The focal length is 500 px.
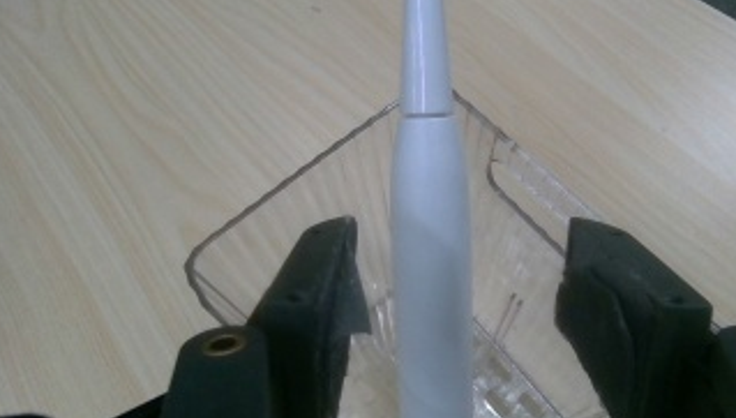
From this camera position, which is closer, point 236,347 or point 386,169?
point 236,347

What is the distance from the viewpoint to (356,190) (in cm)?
16.6

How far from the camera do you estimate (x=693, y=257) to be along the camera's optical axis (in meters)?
0.234

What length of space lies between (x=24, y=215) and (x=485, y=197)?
253 mm

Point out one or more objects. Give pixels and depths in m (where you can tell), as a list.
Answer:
- white tapered toothbrush handle (430, 245): 0.091 m
- clear plastic box (273, 222)

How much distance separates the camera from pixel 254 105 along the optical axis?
0.310 meters

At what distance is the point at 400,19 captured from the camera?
33.7cm

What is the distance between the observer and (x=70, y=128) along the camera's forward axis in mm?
313

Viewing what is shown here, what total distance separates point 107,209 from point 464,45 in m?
0.231

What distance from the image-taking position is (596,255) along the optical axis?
8.3 cm

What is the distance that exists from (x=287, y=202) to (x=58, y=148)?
0.221 metres

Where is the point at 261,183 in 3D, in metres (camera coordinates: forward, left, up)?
(0.280, 0.057, 0.014)

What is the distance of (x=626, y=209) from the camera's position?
0.251m

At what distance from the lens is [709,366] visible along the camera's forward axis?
65 mm

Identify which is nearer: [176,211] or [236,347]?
[236,347]

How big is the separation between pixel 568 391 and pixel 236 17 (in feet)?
1.011

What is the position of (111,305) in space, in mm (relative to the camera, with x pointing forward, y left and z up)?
(251, 122, -47)
